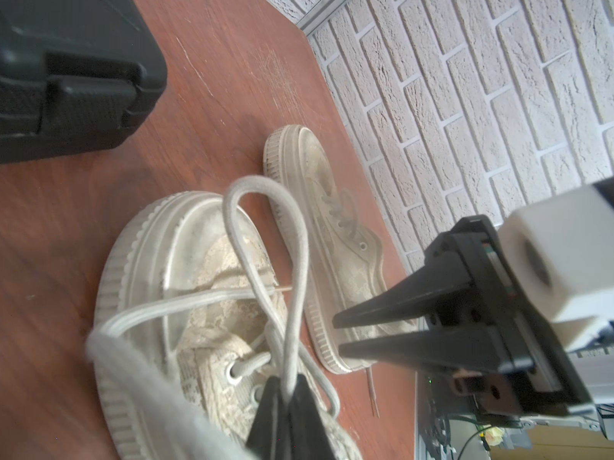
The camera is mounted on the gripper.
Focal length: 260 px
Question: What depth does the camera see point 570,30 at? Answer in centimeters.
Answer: 52 centimeters

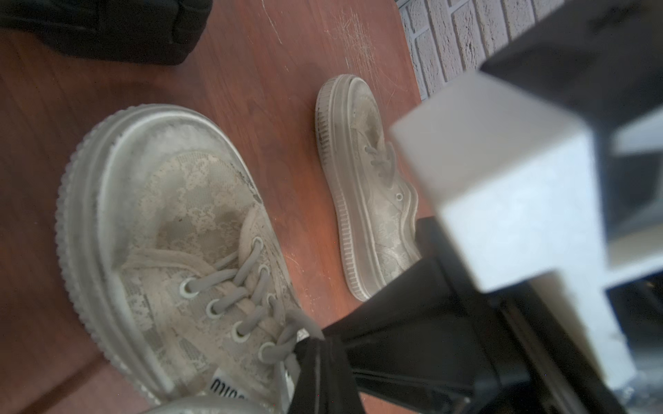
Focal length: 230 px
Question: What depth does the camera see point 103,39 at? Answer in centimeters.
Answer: 12 centimeters

